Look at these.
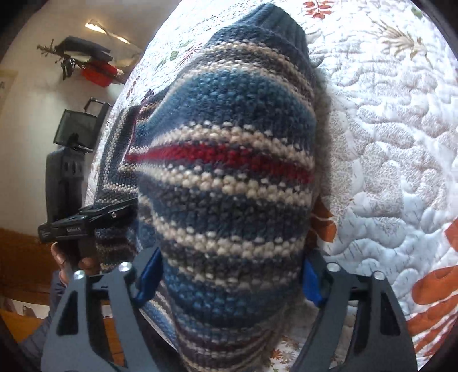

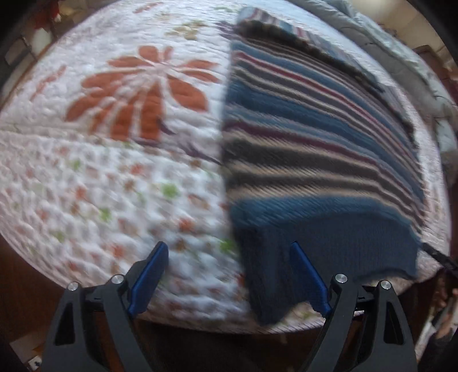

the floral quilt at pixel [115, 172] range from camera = 13.5 cm
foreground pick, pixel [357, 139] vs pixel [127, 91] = Pixel [127, 91]
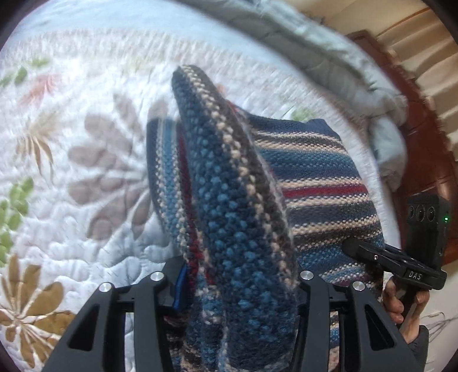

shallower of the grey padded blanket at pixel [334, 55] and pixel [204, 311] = Pixel [204, 311]
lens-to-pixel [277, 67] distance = 44.4 cm
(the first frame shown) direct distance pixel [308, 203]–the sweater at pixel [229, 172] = 4.4 cm
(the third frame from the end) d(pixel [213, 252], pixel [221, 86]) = 6.9 cm
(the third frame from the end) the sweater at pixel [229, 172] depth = 6.5 cm
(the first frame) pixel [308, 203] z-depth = 8.1 cm
